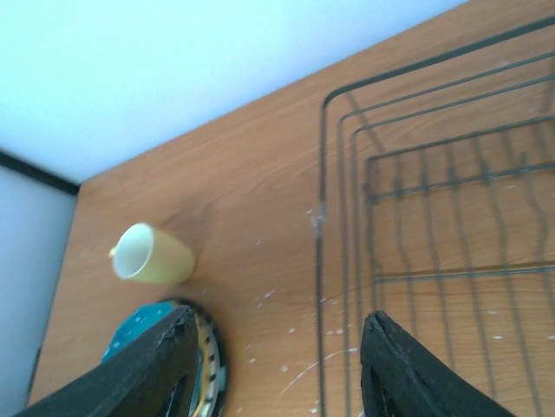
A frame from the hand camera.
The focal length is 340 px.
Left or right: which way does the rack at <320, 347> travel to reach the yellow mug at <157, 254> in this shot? left
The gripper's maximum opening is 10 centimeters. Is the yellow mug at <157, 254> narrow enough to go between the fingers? yes
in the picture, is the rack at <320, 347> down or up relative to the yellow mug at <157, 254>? down
